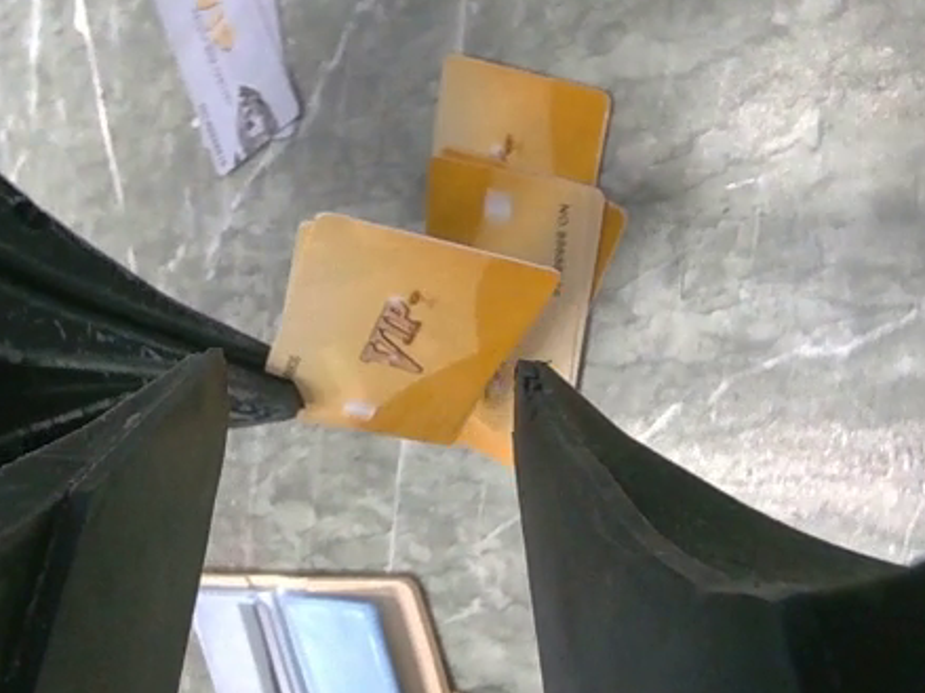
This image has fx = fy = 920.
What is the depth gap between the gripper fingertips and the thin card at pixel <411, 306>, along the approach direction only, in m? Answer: 0.044 m
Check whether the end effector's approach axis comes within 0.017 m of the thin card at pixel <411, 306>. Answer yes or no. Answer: No
